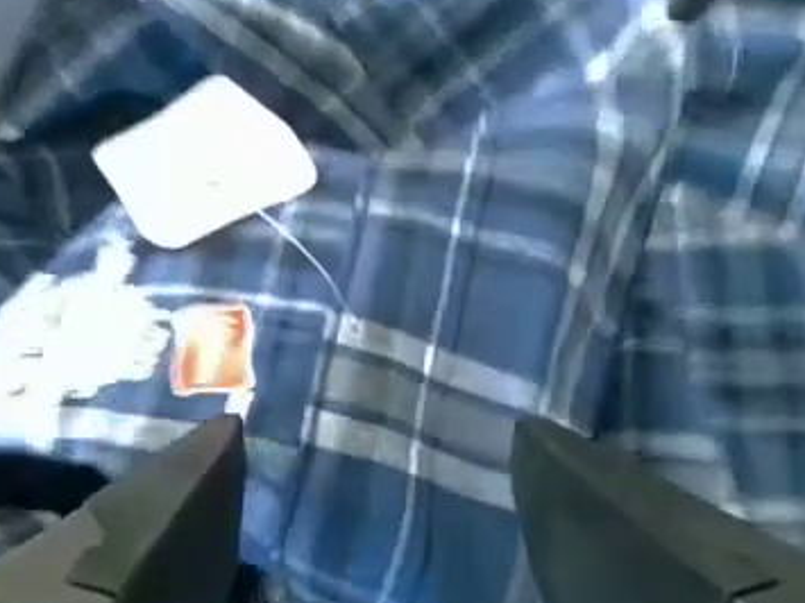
You point straight at the plaid cloth at <670, 232> after moving 10.8 centimeters right and 0.0 centimeters up.
Looking down the gripper's axis, the fingertips are behind the plaid cloth at <670, 232> by 14.9 centimeters.
